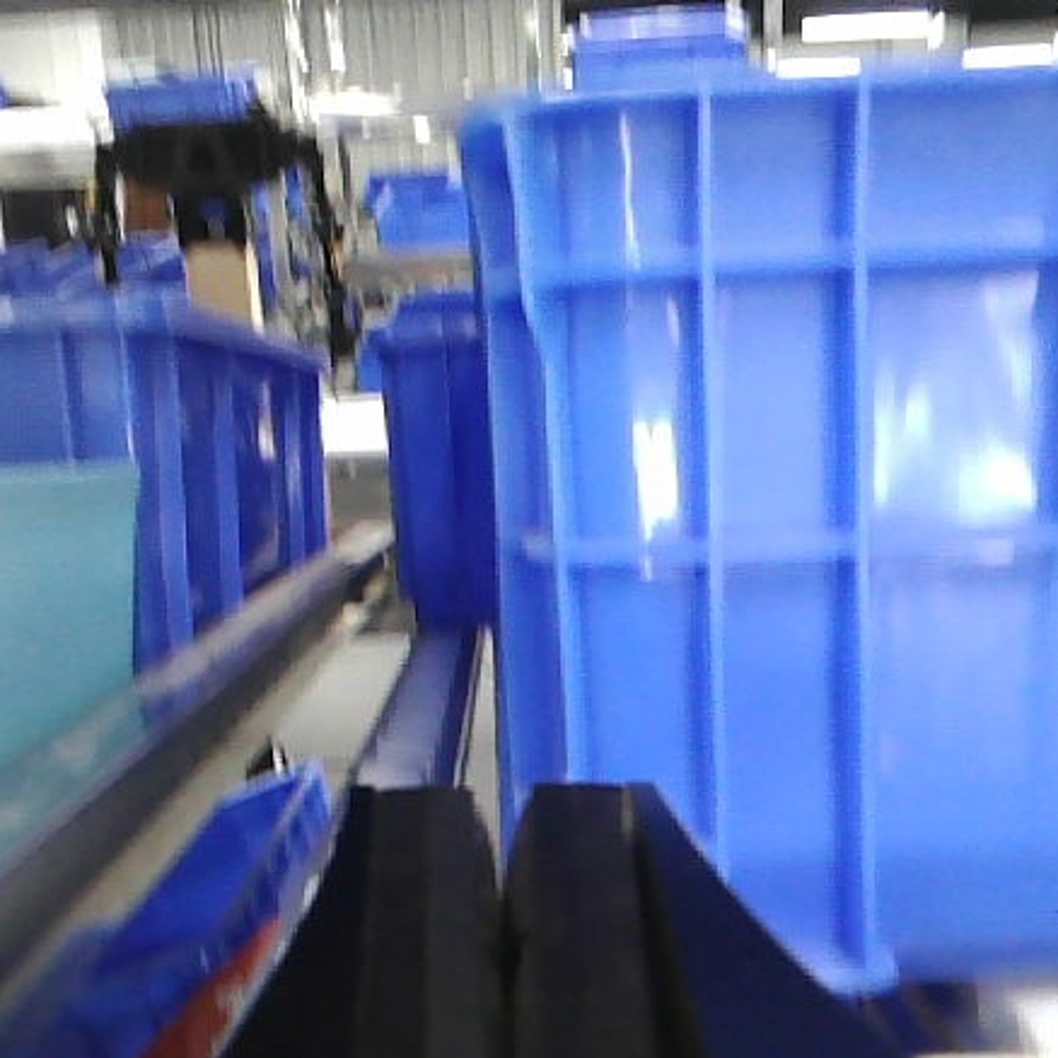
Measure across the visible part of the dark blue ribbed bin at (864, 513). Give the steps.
Real size ≈ 17.5 cm
Edges: (864, 78), (864, 986)
Size in pixels = 986 - 78 = 908 px
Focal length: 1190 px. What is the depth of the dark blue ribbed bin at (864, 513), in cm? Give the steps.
Distance from the camera = focal length × real size / size in pixels = 1190 × 17.5 / 908 = 22.9 cm
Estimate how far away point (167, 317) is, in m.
0.518
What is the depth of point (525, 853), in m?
0.102
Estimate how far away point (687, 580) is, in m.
0.236
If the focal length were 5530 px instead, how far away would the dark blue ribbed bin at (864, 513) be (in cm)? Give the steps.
Distance from the camera = focal length × real size / size in pixels = 5530 × 17.5 / 908 = 106.6 cm
